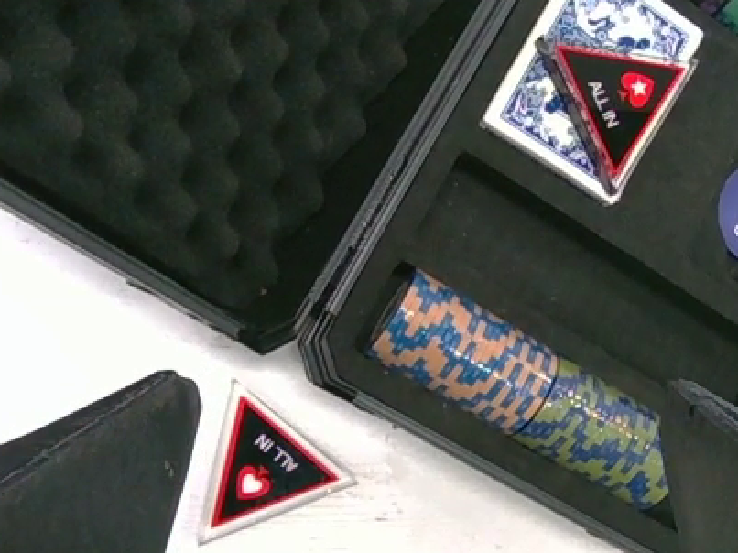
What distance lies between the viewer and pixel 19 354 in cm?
33.6

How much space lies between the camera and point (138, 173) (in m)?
0.253

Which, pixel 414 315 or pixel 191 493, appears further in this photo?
pixel 191 493

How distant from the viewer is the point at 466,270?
0.320 meters

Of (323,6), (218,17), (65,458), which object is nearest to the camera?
(65,458)

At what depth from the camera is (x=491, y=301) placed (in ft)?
1.044

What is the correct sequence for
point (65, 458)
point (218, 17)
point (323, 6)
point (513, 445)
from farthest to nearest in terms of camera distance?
1. point (513, 445)
2. point (323, 6)
3. point (218, 17)
4. point (65, 458)

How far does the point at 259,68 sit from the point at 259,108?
1.3cm

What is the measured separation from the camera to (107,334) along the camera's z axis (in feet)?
1.123

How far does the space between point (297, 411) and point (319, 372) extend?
56 millimetres

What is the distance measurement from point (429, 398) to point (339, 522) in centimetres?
8.3

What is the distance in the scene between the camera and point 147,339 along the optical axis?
0.344 meters

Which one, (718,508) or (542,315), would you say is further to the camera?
(542,315)

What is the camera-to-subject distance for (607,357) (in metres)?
0.323

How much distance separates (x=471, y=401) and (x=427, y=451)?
0.067 meters

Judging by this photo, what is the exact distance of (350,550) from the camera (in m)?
0.351

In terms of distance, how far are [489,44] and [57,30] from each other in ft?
0.551

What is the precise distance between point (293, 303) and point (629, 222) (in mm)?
144

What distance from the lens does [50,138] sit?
228mm

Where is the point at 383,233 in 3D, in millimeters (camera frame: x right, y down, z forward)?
(6, -17, 313)

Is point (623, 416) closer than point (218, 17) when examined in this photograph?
No

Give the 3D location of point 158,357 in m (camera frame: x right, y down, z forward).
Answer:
(-0.088, 0.035, 0.345)

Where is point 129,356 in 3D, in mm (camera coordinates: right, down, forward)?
(-100, 34, 343)
